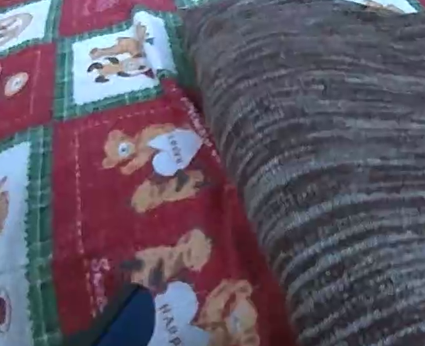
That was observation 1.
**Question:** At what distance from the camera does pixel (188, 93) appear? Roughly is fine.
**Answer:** 21 centimeters or so.

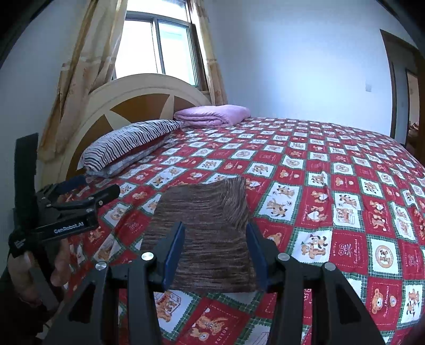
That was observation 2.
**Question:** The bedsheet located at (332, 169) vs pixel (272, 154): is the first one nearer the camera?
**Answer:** yes

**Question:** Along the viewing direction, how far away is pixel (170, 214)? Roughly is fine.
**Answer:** 33 centimeters.

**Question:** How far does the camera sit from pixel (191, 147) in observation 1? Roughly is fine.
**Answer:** Around 18 centimeters.

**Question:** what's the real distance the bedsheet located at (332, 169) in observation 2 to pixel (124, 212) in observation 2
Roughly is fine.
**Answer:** Close to 65 centimeters.

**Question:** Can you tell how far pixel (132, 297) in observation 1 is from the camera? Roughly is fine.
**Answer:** The camera is 11 centimeters from pixel (132, 297) in observation 1.

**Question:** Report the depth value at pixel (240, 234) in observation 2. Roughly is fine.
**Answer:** It's about 28 centimeters away.

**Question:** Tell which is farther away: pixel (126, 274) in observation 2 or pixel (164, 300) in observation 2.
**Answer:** Pixel (164, 300) in observation 2 is further away.

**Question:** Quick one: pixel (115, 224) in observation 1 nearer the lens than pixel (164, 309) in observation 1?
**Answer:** no

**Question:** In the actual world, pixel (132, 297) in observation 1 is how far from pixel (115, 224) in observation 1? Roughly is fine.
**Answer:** approx 5 centimeters

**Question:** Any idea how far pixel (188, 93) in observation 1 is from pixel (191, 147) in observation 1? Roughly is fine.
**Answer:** roughly 4 centimeters

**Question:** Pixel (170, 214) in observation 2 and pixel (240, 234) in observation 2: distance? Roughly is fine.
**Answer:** Best guess: 15 centimeters.

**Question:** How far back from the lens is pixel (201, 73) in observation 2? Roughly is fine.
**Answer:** 166 centimeters from the camera.

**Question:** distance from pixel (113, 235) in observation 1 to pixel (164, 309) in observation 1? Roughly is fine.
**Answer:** Roughly 4 centimeters.

